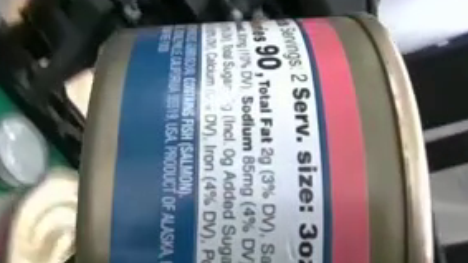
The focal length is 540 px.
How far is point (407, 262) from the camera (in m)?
0.069
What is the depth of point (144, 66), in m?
0.085
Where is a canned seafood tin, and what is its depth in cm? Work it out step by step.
Pixel: (253, 232)
Edge pixels: (76, 239), (430, 239)
Span in the image = 430 - 76 = 354 px
True span ≈ 4.7 cm
Depth = focal length × true span / span in the image = 540 × 4.7 / 354 = 7.2 cm
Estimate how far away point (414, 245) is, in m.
0.069
